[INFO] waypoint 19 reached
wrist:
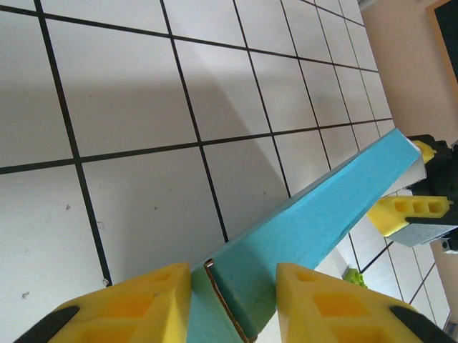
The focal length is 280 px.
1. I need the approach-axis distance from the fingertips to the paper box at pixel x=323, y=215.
Roughly 36 mm ahead of the tips.
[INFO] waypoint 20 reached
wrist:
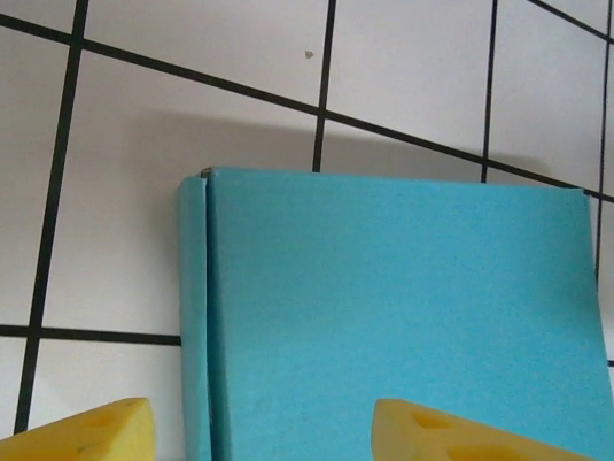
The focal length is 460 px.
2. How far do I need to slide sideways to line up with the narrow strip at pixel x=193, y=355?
22 mm to the left, roughly.
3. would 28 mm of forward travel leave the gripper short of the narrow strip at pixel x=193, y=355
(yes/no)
yes
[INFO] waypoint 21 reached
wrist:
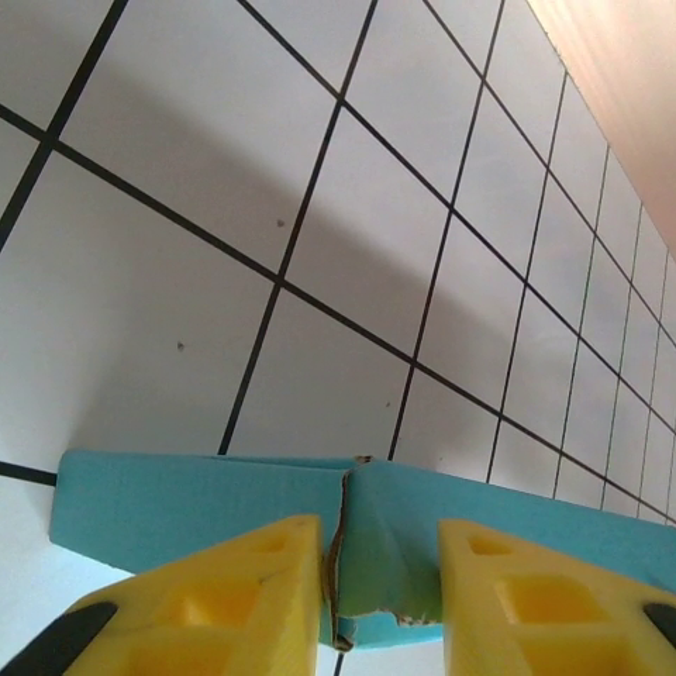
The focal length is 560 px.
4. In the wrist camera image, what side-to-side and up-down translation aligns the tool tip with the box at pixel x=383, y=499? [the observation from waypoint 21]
2 mm to the right and 2 mm up.
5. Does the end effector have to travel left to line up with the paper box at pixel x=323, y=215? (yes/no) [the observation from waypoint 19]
no
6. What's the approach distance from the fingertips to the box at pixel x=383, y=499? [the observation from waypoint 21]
That'd be 8 mm.
